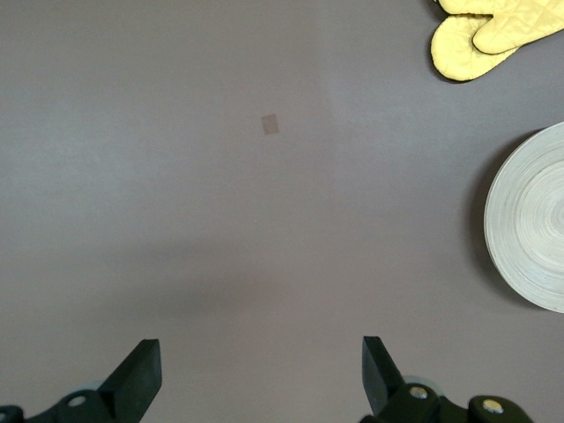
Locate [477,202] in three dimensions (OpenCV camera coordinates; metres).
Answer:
(0.310, -0.021, 0.547)

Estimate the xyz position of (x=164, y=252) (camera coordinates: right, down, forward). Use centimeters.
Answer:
(-20.4, 6.3, 57.8)

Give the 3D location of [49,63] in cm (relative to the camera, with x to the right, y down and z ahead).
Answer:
(-38.3, -24.9, 55.2)

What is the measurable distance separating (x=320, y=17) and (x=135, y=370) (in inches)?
21.80

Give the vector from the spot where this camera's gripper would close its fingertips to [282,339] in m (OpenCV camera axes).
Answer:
(0.006, 0.151, 0.421)

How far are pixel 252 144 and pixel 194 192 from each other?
12.4 cm

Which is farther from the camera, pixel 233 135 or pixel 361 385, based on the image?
pixel 361 385

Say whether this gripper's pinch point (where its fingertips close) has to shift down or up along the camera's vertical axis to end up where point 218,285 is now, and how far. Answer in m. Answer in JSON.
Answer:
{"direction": "down", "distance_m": 0.057}

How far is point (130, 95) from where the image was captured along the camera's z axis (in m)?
0.552

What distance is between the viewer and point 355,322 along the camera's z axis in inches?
22.68

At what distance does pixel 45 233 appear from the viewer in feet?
1.916

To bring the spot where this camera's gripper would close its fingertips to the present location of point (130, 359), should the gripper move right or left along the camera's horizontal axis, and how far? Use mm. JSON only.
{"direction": "left", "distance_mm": 48}

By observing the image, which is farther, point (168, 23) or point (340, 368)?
point (340, 368)

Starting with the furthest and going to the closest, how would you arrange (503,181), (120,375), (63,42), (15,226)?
(15,226) → (63,42) → (503,181) → (120,375)

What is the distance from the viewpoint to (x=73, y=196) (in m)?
0.575

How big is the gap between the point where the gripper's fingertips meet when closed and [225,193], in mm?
418

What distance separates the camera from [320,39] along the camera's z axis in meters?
0.530

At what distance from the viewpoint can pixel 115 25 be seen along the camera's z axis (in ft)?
1.776

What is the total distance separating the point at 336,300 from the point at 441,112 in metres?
0.346

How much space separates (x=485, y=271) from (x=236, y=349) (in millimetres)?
438

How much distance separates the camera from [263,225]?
1.849 ft

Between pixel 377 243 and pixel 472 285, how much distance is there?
173 millimetres

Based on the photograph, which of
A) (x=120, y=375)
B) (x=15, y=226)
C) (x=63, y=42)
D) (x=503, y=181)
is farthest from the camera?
(x=15, y=226)

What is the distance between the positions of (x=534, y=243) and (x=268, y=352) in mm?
465

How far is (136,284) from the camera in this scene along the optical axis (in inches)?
23.08

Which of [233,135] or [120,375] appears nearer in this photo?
[120,375]

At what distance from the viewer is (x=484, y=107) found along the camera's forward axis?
0.530 metres
